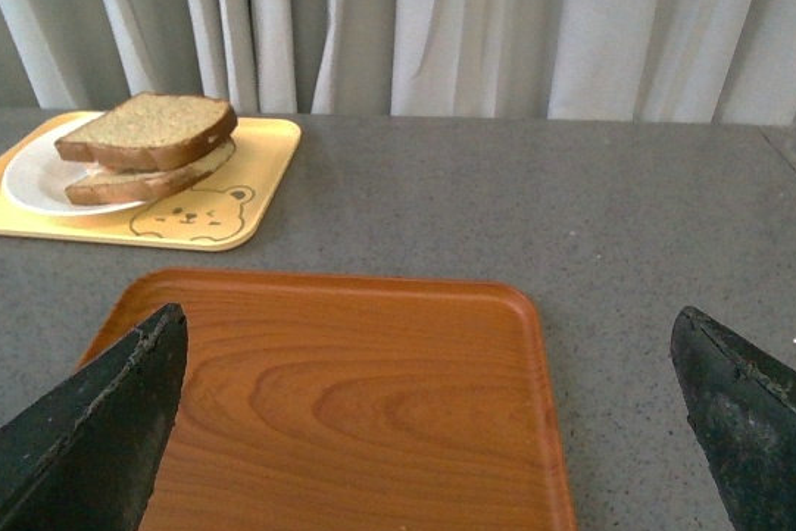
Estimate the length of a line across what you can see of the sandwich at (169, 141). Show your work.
Real span: about 14.0 cm
Endpoints: (81, 161), (234, 128)
Span in the image = sqrt((234 - 81)^2 + (161 - 128)^2) = 157 px
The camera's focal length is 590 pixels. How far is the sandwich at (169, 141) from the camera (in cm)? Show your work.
Distance from the camera = focal length * real span / span in the image = 590 * 14.0 / 157 = 52.6 cm
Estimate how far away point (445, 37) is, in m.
0.625
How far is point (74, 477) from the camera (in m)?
0.068
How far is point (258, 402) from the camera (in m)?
0.370
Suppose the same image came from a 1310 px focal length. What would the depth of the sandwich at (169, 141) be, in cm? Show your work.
Distance from the camera = focal length * real span / span in the image = 1310 * 14.0 / 157 = 116.8 cm
